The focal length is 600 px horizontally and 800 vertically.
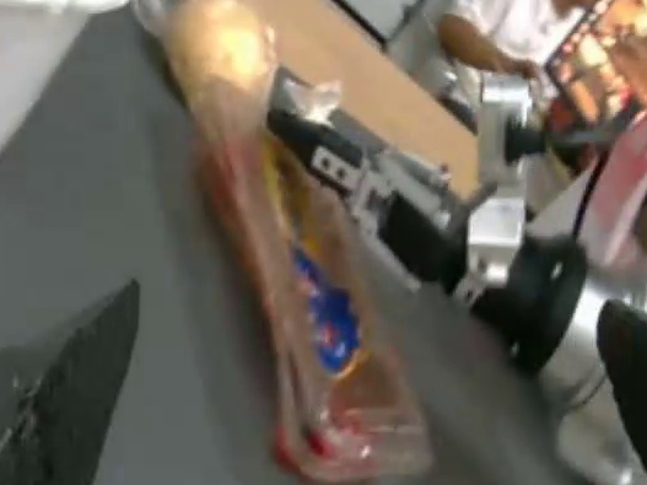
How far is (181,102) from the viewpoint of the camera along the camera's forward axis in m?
0.436

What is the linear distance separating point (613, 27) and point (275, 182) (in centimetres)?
151.6

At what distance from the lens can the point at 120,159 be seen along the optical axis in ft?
1.170

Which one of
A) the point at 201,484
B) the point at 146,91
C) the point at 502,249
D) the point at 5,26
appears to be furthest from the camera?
the point at 146,91

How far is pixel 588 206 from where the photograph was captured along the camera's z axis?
0.563m

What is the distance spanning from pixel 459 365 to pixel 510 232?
20.9cm

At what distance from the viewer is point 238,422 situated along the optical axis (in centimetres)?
30.4

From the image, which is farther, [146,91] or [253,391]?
[146,91]

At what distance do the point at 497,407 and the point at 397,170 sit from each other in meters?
0.254

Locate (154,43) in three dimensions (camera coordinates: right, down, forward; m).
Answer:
(-0.125, -0.110, 0.453)

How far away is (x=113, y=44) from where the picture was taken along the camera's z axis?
0.417 metres

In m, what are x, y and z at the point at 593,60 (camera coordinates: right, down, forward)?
(0.707, -0.354, 1.605)

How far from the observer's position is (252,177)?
35.0 cm

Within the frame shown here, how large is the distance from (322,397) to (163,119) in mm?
204

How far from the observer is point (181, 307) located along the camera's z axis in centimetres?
32.3

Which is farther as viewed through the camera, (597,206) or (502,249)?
(597,206)

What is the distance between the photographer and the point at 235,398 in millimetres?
312

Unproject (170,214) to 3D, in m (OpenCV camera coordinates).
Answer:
(-0.091, -0.012, 0.359)

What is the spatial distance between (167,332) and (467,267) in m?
0.165

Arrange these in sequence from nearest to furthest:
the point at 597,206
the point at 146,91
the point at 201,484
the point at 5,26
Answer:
1. the point at 5,26
2. the point at 201,484
3. the point at 146,91
4. the point at 597,206

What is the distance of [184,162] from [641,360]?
329 mm

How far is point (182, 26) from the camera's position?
0.425m
